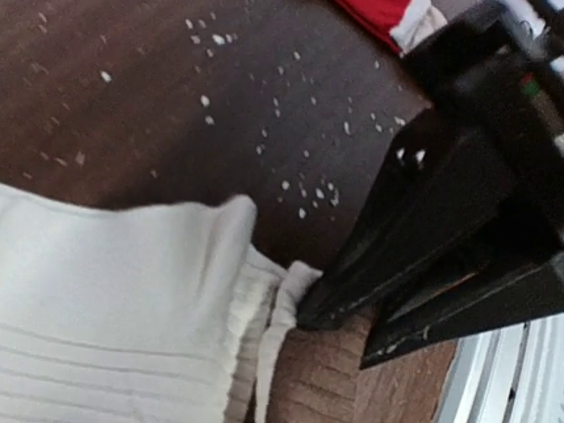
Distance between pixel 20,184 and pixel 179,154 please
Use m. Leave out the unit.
0.059
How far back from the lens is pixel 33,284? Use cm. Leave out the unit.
11.2
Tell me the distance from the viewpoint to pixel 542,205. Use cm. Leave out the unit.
9.9
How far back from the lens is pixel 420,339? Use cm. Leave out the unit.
12.2
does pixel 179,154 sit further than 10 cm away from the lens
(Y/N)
Y
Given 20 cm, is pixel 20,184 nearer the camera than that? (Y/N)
Y
